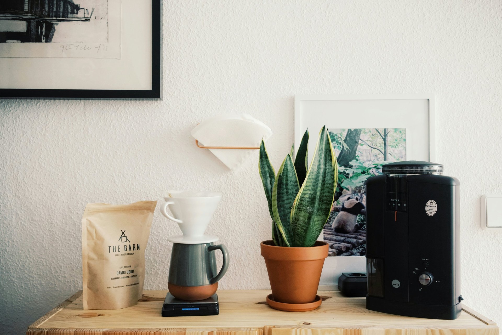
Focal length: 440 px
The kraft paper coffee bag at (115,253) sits 0.846m from the camera.
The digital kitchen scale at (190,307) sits 0.809m from the camera.
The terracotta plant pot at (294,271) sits 0.824m from the camera.
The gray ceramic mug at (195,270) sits 0.830m from the camera.
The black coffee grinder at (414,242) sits 0.803m from the camera.
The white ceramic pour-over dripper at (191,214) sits 0.835m from the camera.
